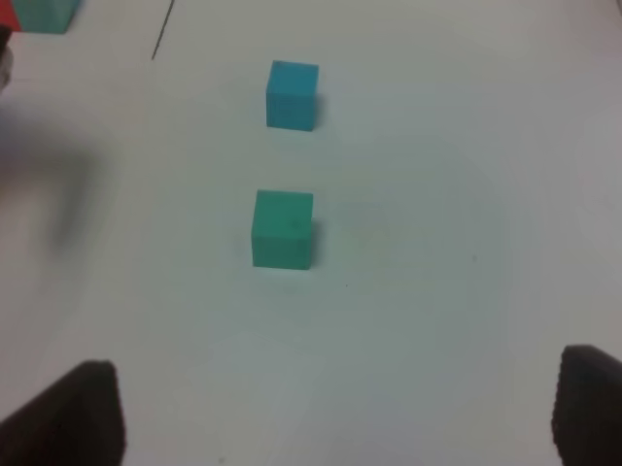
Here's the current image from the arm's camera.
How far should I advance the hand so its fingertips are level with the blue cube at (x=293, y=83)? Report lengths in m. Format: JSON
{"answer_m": 0.400}
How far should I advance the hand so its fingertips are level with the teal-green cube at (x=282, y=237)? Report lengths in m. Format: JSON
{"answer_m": 0.265}
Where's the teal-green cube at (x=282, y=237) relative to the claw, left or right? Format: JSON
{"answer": "left"}
